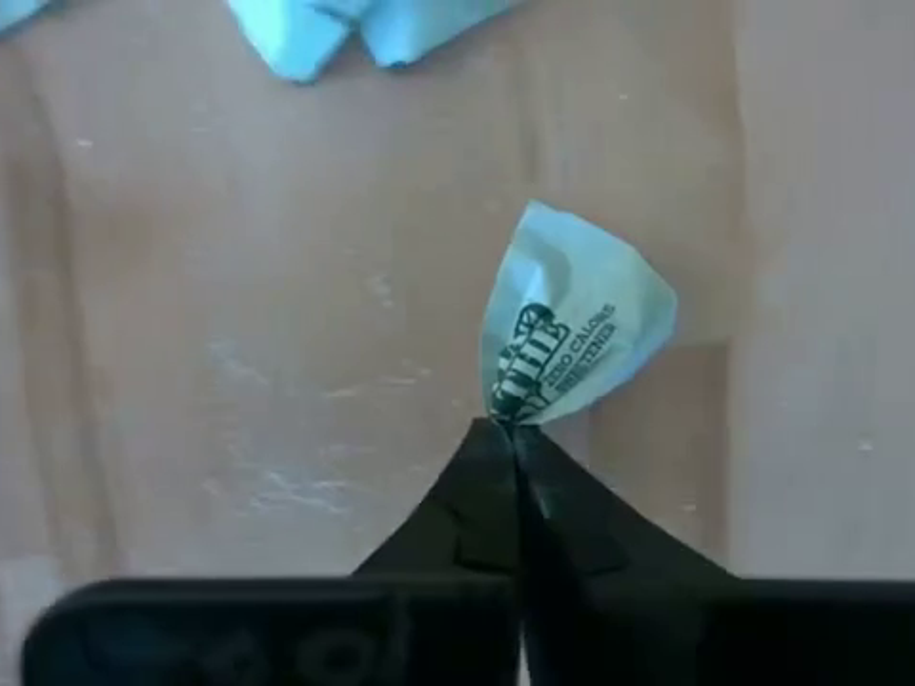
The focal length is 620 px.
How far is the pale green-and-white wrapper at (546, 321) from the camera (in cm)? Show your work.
Actual size ≈ 2.9 cm
Edge pixels: (492, 298), (642, 364)
Apparent size = √((642 − 492)² + (364 − 298)²) = 164 px
Depth = focal length × actual size / apparent size = 620 × 2.9 / 164 = 11.0 cm
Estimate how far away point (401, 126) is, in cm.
10.7
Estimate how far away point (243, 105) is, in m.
0.103
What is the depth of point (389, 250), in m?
0.108
